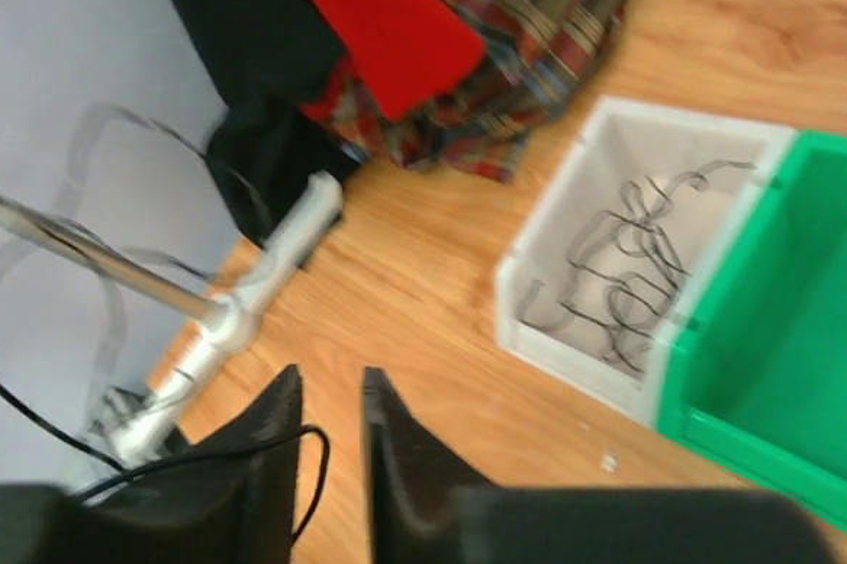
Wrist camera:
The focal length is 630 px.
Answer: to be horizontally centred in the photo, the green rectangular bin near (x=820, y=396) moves left.
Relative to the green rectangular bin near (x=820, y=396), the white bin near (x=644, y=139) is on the left in the image.
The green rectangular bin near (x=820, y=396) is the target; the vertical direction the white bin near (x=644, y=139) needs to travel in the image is down.
